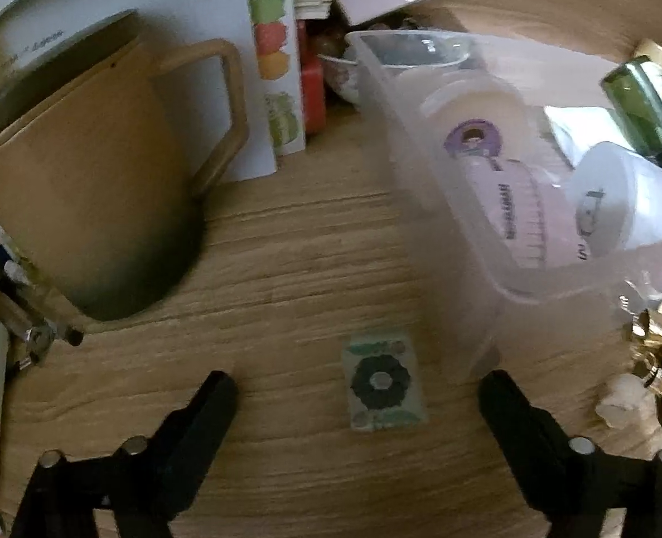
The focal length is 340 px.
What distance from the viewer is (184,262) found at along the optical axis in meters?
0.144

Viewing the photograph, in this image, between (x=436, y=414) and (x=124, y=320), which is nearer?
(x=436, y=414)

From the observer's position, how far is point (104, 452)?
0.099 metres

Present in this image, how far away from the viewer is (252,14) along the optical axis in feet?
0.386

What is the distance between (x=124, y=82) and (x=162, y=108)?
0.030m

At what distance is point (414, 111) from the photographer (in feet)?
0.286

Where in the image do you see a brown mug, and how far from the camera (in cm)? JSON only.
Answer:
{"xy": [81, 184], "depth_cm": 8.2}

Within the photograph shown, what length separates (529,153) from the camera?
0.420 ft

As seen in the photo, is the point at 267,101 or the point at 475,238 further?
the point at 267,101

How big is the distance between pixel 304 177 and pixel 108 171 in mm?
109

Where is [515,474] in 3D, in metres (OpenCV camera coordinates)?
(0.048, 0.055, 0.069)

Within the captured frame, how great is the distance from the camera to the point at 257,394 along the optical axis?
11.3 centimetres

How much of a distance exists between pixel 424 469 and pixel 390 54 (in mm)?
183

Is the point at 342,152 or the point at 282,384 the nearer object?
the point at 282,384

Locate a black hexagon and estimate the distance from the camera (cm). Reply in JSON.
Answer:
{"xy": [383, 389], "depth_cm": 10.0}

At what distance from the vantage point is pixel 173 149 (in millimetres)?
122

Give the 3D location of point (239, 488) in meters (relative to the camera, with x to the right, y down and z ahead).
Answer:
(-0.032, 0.070, 0.093)

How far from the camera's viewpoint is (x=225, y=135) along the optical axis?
0.143 meters

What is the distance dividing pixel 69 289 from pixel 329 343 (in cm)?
10.6
